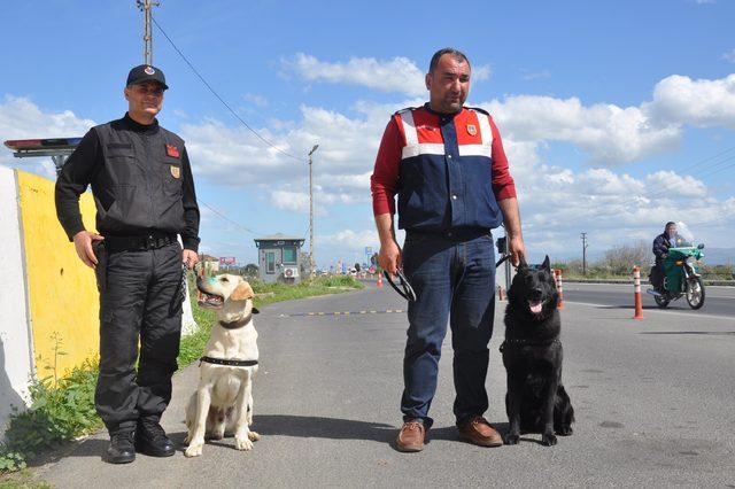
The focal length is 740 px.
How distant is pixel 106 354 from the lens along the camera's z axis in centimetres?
418

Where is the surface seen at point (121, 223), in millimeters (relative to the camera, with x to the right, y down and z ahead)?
(-1386, -120, 4148)

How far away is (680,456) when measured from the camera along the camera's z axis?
4.06 meters

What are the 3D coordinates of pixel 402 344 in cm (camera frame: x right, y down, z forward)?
(49, 140, 1029)

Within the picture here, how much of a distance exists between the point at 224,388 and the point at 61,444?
1143mm

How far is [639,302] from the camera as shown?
559 inches

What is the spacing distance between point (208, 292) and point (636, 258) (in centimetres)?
7704

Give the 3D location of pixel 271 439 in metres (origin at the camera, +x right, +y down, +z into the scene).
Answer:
(-0.61, 1.23, 4.68)

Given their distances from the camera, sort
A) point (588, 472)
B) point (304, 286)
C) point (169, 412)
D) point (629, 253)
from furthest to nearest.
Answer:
point (629, 253)
point (304, 286)
point (169, 412)
point (588, 472)

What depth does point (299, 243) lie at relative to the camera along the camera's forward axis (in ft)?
181

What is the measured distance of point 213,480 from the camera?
381cm

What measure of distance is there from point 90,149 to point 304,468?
2.19 meters

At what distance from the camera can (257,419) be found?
5309mm

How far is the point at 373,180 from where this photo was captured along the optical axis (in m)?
4.66

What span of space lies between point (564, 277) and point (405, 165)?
2308 inches

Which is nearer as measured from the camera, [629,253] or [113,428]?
[113,428]

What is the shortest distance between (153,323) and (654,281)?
1410cm

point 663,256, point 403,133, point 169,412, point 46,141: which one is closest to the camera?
point 403,133

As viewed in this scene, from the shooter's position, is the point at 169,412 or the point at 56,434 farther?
the point at 169,412

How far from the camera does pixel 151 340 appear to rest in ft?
14.3

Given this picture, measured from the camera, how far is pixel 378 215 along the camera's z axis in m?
4.60

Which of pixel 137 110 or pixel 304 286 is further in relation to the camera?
pixel 304 286

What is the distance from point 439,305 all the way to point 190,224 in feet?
5.43
